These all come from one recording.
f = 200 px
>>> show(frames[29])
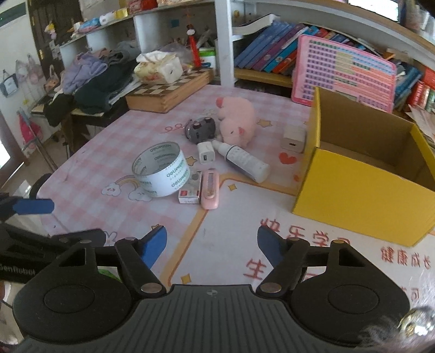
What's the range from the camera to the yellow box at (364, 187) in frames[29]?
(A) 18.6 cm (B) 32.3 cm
A

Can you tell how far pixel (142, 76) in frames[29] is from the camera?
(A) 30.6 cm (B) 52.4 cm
B

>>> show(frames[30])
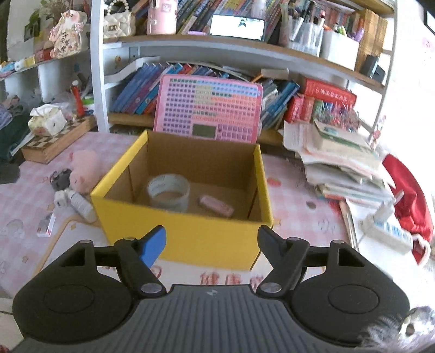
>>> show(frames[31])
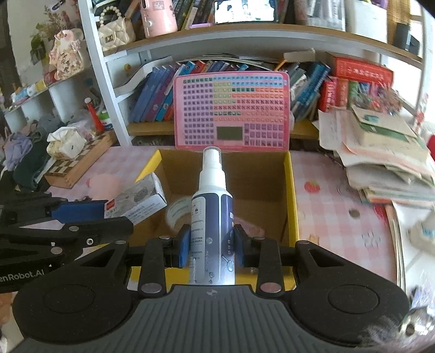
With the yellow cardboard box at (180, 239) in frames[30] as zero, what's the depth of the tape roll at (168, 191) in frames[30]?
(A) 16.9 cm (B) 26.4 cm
A

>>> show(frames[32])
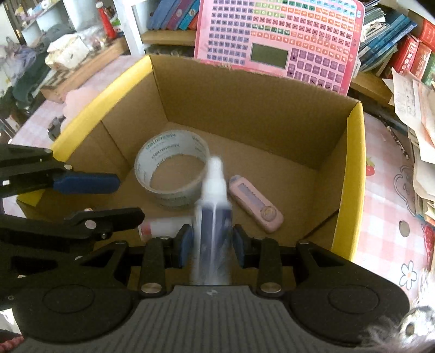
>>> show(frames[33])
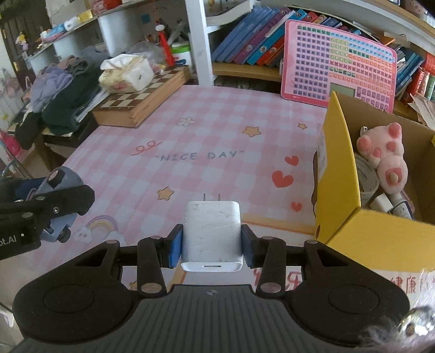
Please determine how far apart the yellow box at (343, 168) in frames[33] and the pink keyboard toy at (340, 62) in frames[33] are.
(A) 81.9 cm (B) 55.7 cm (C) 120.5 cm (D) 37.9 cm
D

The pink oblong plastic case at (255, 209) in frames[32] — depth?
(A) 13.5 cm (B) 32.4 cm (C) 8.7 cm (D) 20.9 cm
D

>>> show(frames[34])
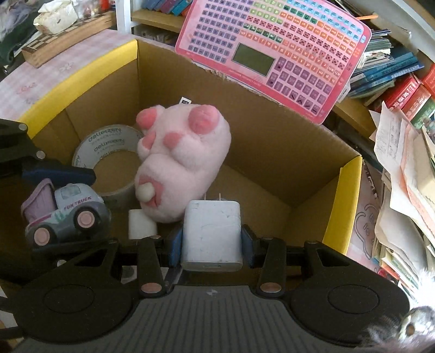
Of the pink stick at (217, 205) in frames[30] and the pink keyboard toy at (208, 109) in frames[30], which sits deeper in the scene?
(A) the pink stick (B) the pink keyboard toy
B

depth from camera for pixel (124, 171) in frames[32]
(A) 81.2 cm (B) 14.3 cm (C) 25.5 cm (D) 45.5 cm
C

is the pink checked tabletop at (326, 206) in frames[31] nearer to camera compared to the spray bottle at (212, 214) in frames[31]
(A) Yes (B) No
B

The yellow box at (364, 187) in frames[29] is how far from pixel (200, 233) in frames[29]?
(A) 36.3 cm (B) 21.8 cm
B

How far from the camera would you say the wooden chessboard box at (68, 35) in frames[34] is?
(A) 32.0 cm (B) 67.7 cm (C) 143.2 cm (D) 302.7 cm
A

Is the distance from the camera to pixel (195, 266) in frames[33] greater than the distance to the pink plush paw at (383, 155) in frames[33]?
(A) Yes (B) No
B

